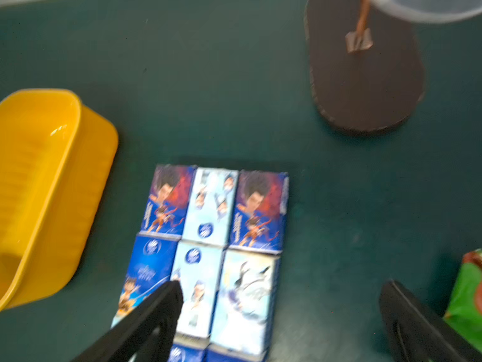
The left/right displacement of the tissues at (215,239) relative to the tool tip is 6.1 cm to the left.
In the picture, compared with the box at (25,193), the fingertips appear lower.
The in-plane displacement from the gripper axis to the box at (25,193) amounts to 36.5 cm to the left and 7.1 cm down.
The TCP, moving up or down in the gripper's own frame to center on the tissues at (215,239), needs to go 6.8 cm down.
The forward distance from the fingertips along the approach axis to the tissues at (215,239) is 11.2 cm.
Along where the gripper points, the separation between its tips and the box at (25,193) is 20.3 cm.
